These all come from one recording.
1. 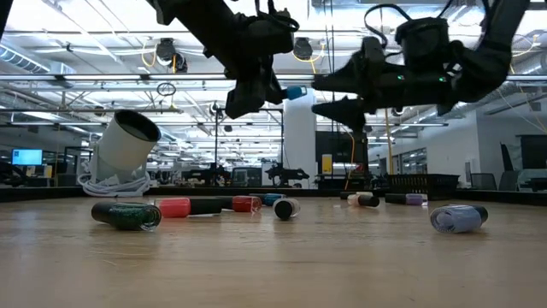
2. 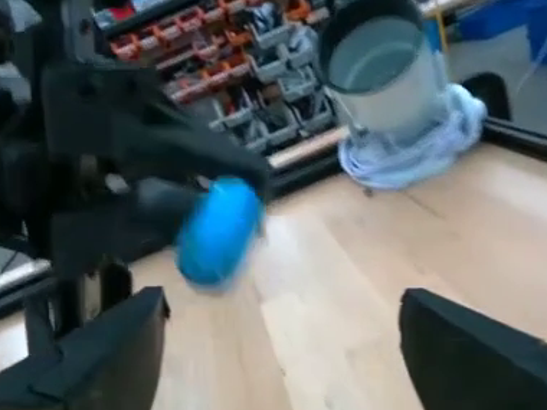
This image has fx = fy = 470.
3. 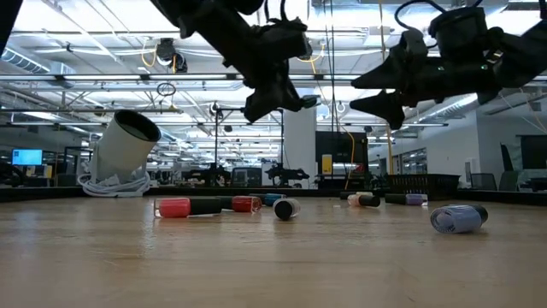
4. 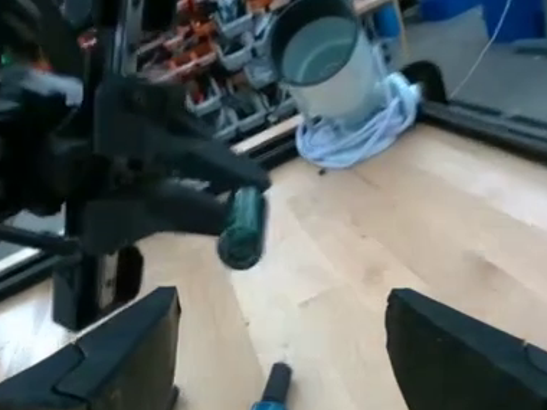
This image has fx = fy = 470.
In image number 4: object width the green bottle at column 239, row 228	0.6 inches.
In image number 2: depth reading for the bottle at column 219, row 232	4.9 inches.
